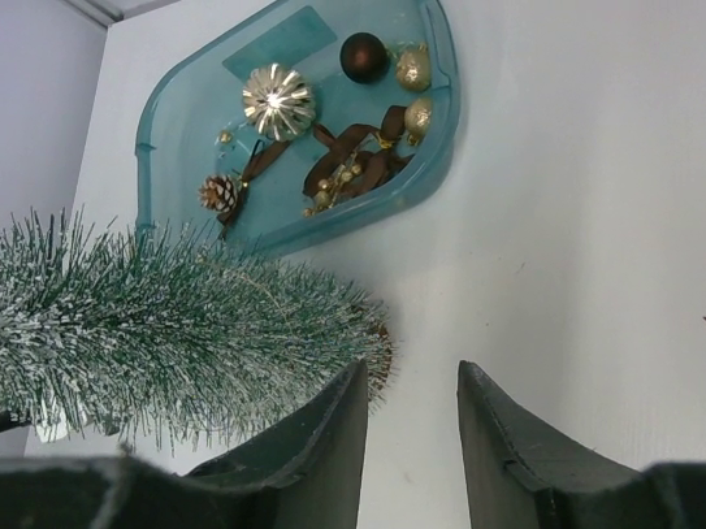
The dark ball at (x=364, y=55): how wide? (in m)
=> 0.046 metres.
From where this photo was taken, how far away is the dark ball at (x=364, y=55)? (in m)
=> 0.494 metres.
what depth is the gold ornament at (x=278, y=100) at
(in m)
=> 0.505 metres.
